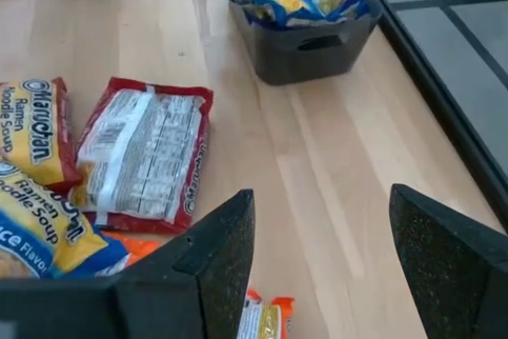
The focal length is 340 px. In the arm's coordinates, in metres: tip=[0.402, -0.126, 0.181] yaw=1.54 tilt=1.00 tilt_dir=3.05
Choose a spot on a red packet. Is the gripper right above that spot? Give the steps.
Red packet: at (146, 155)
Going straight down, the gripper lands at: (282, 308)
Error right in the picture ≈ -0.119 m
Error up in the picture ≈ 0.115 m
Picture right, in the arm's axes = (cos(yaw), sin(yaw)) = (cos(1.54), sin(1.54)) = (0.031, 1.000)
Picture up, in the arm's axes = (-sin(yaw), cos(yaw)) = (-1.000, 0.031)
Move = error right × picture right + error up × picture up = -0.119 × (0.031, 1.000) + 0.115 × (-1.000, 0.031) = (-0.119, -0.115) m
Goal = tip + move = (0.402, -0.126) + (-0.119, -0.115) = (0.283, -0.241) m
Distance to move = √((-0.119)² + (-0.115)²) = 0.165 m
Lined up (within 0.02 m)? 0.165 ≥ 0.02, so no
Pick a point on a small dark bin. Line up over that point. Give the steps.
Small dark bin: at (304, 38)
Going straight down, the gripper lands at: (282, 308)
Error right in the picture ≈ 0.015 m
Error up in the picture ≈ 0.235 m
Picture right, in the arm's axes = (cos(yaw), sin(yaw)) = (cos(1.54), sin(1.54)) = (0.031, 1.000)
Picture up, in the arm's axes = (-sin(yaw), cos(yaw)) = (-1.000, 0.031)
Move = error right × picture right + error up × picture up = 0.015 × (0.031, 1.000) + 0.235 × (-1.000, 0.031) = (-0.235, 0.022) m
Goal = tip + move = (0.402, -0.126) + (-0.235, 0.022) = (0.167, -0.104) m
Distance to move = √((-0.235)² + 0.022²) = 0.236 m
Lined up before the move (within 0.02 m)? 0.236 ≥ 0.02, so no
